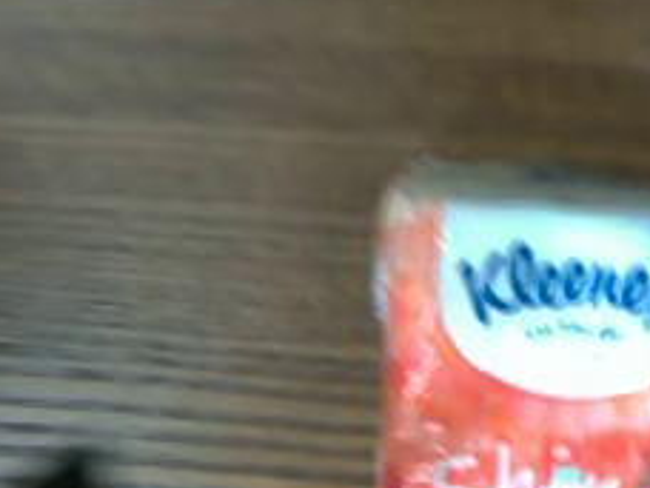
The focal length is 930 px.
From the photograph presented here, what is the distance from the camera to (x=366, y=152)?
0.476 feet

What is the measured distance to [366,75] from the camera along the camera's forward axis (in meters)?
0.141

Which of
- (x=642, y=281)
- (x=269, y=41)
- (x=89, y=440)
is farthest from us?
(x=89, y=440)

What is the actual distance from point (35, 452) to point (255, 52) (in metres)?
0.084

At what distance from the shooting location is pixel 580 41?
0.134m

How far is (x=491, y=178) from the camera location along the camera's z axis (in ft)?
0.469

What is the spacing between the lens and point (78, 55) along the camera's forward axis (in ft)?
0.487

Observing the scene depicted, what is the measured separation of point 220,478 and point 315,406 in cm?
2.3

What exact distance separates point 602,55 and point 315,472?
8.5cm

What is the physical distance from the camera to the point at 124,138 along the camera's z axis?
0.151 m

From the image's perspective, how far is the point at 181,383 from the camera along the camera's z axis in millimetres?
164

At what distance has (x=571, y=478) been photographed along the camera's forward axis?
0.126 m

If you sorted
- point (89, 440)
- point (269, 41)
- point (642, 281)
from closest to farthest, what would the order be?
1. point (642, 281)
2. point (269, 41)
3. point (89, 440)

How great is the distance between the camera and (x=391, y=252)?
123 mm

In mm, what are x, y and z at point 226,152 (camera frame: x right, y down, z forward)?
(-16, -15, 149)

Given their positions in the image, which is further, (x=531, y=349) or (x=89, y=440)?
(x=89, y=440)

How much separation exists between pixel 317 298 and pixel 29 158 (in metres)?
0.053

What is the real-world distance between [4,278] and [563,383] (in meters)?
0.096

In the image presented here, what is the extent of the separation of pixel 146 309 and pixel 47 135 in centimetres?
3.3

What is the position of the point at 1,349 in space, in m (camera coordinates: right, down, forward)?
(-0.056, 0.018, 0.168)

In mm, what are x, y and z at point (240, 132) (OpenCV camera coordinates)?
(-13, -18, 148)
